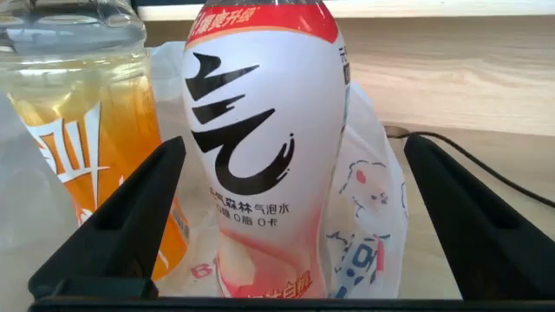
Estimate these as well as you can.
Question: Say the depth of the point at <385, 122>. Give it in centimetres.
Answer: Around 45.9 cm

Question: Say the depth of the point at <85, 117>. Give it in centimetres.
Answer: Around 13.3 cm

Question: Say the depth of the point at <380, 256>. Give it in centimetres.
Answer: Around 15.4 cm

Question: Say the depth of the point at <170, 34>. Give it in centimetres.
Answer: Around 44.5 cm

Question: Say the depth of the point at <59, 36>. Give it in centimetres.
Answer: Around 12.0 cm

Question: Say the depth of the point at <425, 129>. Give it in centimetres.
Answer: Around 43.2 cm

